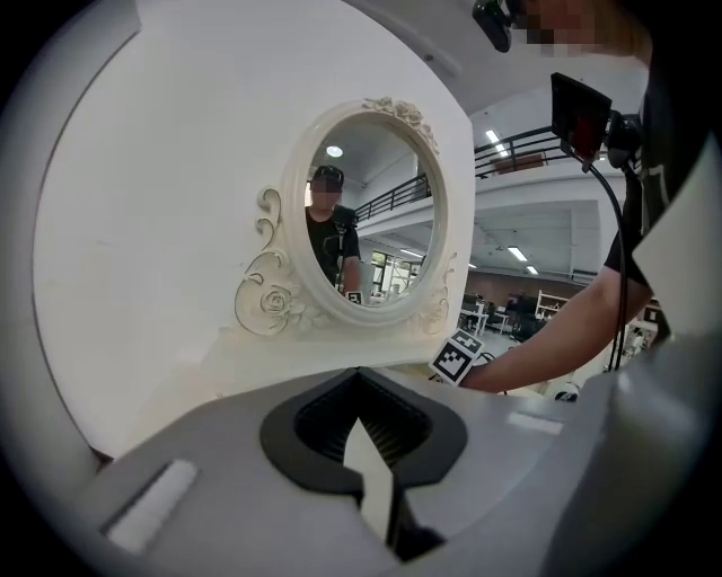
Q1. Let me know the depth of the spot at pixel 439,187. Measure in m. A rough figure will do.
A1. 0.52 metres

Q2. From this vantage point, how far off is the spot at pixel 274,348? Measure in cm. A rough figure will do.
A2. 34 centimetres

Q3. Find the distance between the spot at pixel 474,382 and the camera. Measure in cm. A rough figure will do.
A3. 24 centimetres

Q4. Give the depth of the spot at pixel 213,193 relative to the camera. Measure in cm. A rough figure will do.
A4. 28 centimetres

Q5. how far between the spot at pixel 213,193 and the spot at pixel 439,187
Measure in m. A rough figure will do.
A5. 0.66 metres

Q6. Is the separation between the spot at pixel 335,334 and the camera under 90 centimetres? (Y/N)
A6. Y

